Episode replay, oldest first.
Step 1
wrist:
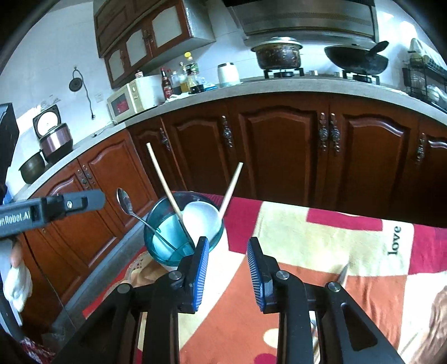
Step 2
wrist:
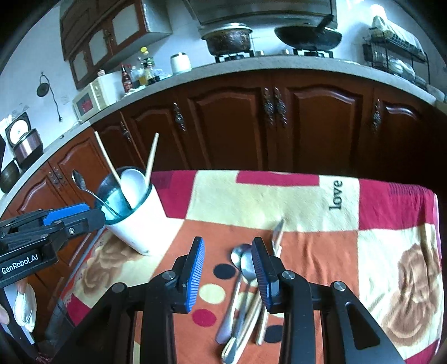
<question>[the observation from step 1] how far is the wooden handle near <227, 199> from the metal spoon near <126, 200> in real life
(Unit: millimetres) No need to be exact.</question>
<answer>148 millimeters.</answer>
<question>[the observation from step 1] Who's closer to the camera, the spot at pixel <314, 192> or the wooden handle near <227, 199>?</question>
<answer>The wooden handle near <227, 199>.</answer>
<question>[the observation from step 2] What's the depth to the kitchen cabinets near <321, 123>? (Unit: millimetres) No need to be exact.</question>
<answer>539 millimeters.</answer>
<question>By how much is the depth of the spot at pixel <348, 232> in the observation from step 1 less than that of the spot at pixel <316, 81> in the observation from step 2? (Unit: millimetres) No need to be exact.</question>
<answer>184 millimeters.</answer>
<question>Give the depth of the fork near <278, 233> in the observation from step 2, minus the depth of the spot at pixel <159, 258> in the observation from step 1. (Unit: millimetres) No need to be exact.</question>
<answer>74 millimeters.</answer>
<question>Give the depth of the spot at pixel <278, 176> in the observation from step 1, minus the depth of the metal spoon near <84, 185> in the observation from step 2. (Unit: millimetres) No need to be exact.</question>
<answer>500 millimeters.</answer>
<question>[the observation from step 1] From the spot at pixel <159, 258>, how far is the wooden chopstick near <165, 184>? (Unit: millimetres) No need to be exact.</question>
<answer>118 millimeters.</answer>
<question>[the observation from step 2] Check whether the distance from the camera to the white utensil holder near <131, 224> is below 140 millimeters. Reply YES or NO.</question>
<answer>NO.</answer>
